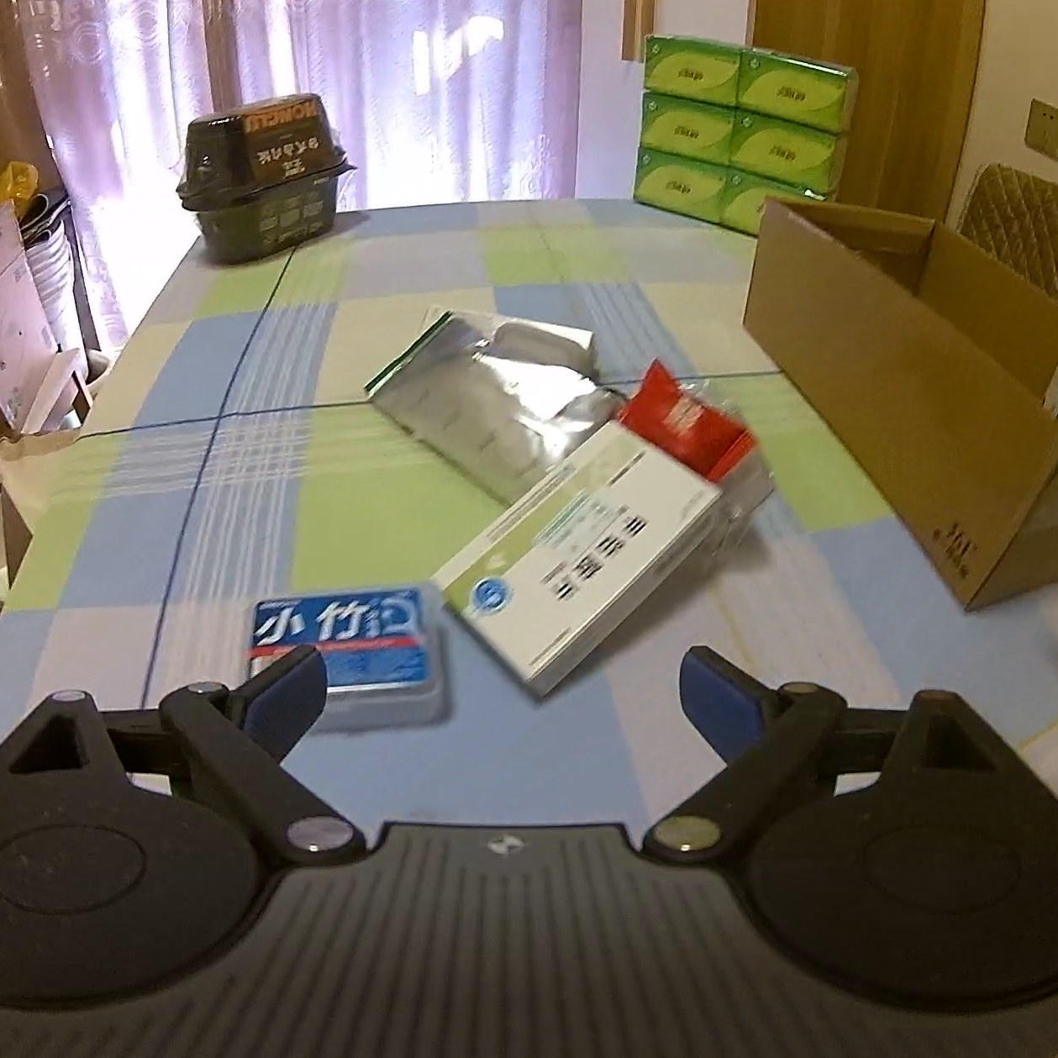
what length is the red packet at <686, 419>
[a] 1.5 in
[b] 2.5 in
b
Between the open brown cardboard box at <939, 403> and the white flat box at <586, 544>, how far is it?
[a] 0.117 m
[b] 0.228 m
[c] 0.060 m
b
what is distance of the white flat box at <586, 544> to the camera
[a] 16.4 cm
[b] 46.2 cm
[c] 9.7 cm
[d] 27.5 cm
d
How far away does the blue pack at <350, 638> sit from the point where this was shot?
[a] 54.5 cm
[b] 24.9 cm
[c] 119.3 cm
b
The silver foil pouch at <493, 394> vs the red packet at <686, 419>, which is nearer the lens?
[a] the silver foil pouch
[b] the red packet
b
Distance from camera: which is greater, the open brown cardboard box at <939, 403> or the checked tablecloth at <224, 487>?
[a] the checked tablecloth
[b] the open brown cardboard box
a
